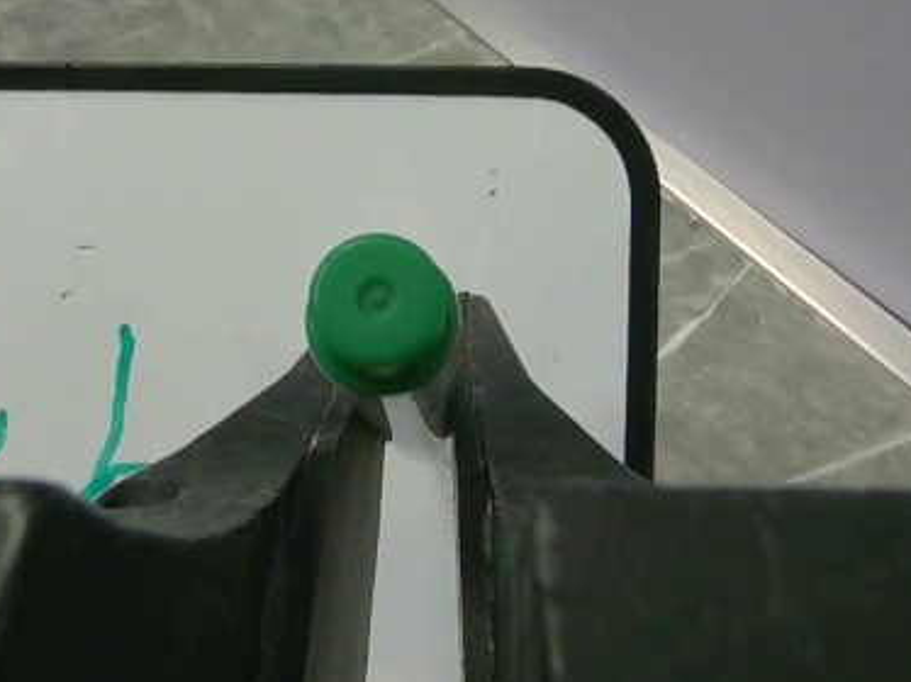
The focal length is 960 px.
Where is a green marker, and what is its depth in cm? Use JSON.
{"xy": [381, 312], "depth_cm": 9.2}
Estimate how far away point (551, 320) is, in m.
0.186
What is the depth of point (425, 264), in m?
0.094
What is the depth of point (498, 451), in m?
0.088
